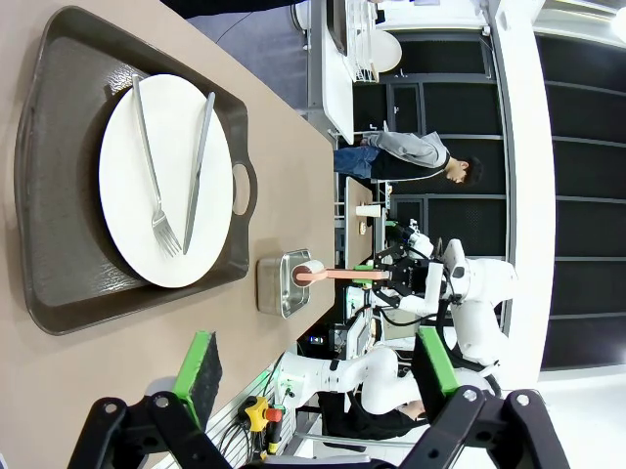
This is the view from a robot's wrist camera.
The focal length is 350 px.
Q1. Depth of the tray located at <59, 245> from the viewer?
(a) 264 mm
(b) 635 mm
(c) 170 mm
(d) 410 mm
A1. a

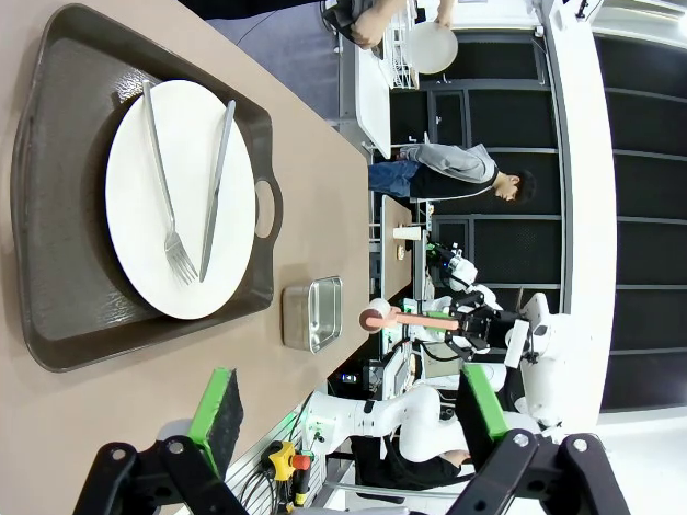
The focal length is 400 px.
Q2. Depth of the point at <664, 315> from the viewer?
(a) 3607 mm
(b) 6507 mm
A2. a

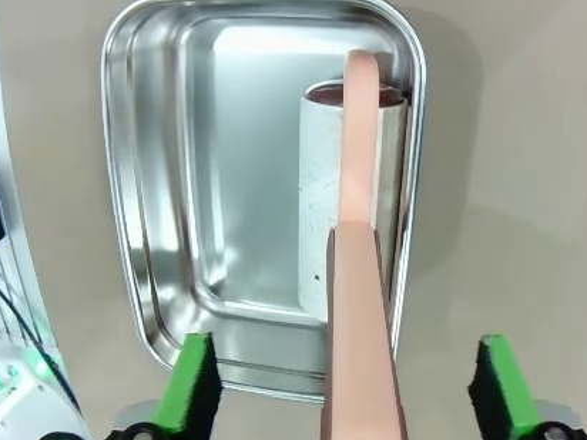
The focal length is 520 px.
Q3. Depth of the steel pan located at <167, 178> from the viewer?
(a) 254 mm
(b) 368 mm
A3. a

